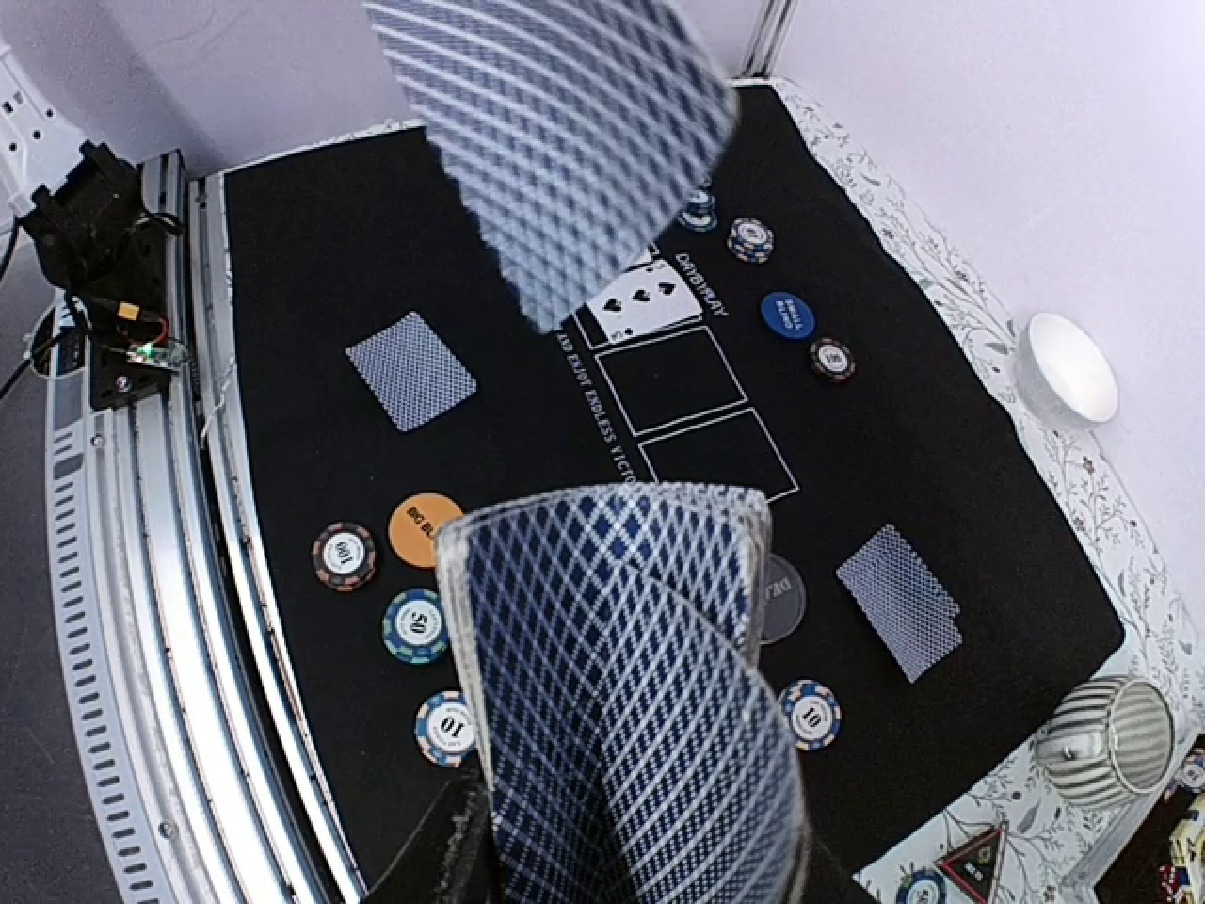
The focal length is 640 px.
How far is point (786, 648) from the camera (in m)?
0.381
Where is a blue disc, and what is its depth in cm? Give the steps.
Location: (784, 311)
Edges: (767, 296), (807, 336)
Size in pixels = √((807 − 767)² + (336 − 296)²) = 57 px
Actual size ≈ 4.7 cm
Distance from the camera = focal length × actual size / size in pixels = 640 × 4.7 / 57 = 52.8 cm
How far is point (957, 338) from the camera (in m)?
0.544
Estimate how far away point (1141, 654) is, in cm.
41.5
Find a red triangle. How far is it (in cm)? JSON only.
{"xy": [972, 865], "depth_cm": 32.2}
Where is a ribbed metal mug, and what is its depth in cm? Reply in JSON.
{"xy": [1106, 744], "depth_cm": 30.2}
